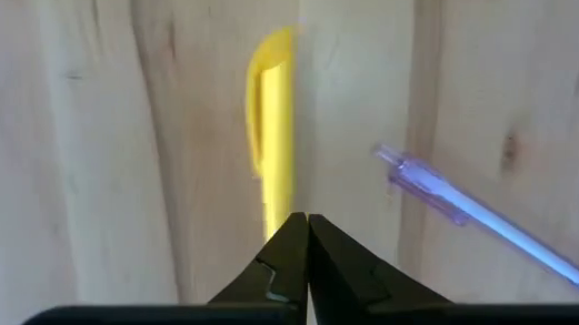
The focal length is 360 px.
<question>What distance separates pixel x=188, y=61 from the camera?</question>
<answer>12.6 centimeters</answer>
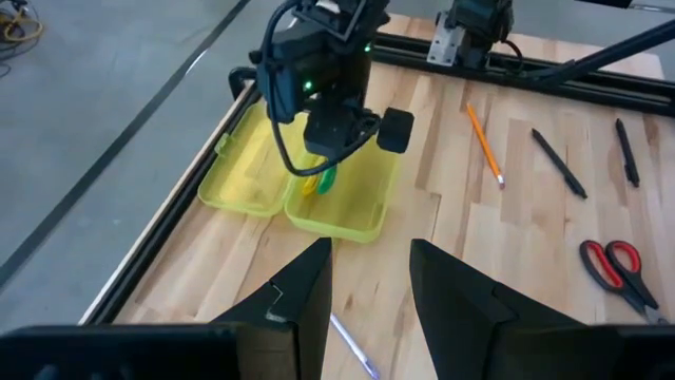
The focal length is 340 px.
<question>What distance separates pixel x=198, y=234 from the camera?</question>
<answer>49.1 centimeters</answer>
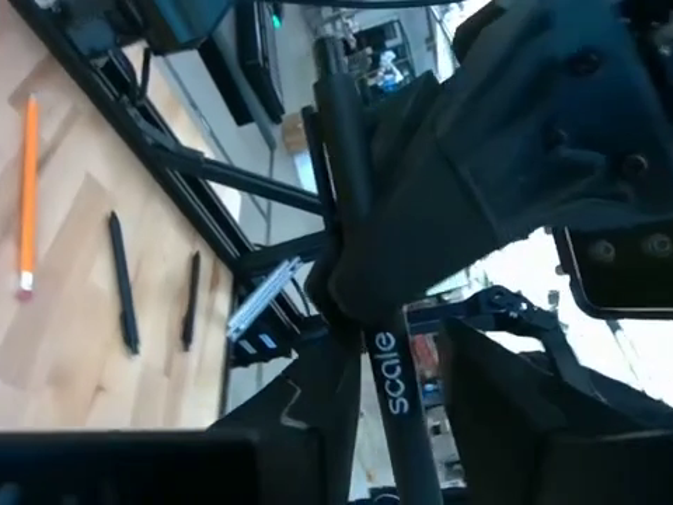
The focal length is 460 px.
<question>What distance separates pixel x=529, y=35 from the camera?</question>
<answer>8.8 centimeters</answer>
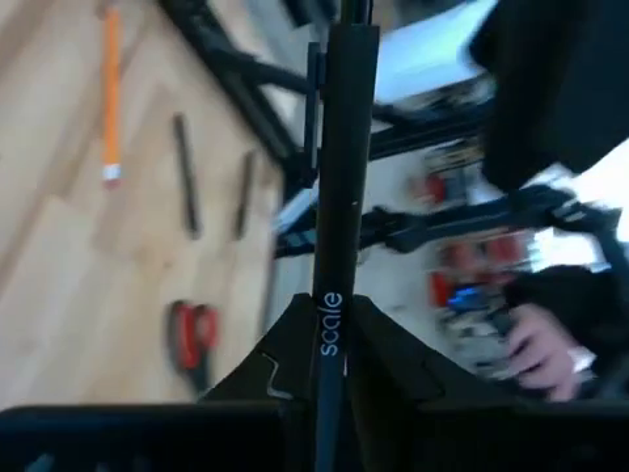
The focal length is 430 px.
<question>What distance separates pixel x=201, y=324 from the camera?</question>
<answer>44.5 centimeters</answer>
